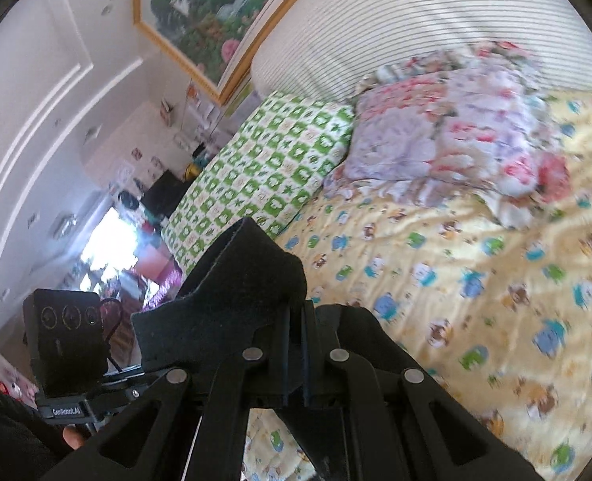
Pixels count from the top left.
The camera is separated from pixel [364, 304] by 292 mm.
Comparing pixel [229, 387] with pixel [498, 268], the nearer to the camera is pixel [229, 387].
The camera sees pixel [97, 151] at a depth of 2107 mm.
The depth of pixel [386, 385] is 67 mm.
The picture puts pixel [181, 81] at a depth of 1487 mm.
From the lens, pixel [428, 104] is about 296 mm away.
